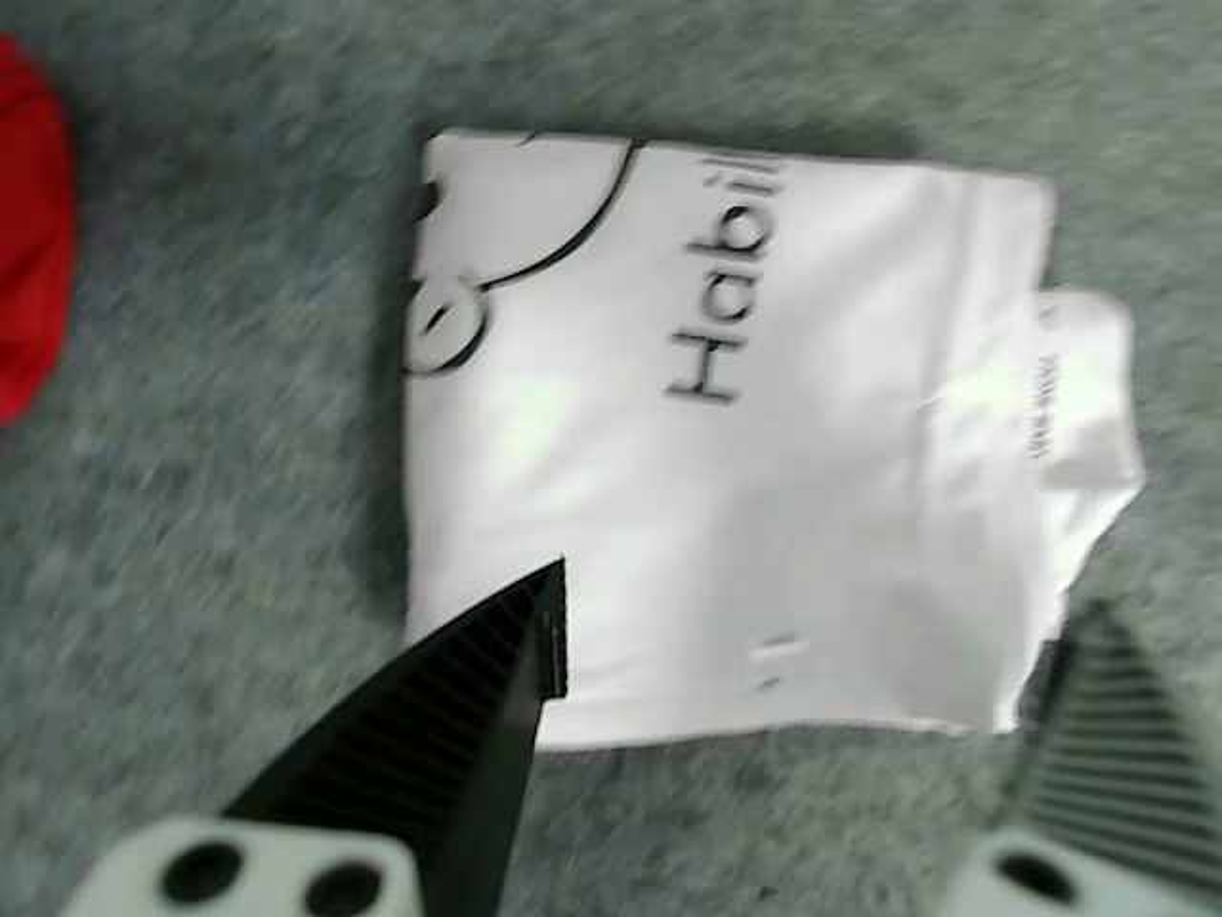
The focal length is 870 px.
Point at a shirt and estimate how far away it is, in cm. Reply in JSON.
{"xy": [764, 421], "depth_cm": 20.5}
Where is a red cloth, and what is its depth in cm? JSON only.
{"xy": [29, 228], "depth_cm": 20.9}
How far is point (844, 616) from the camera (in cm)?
20.7
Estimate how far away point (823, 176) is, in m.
0.205
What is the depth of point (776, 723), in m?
0.210
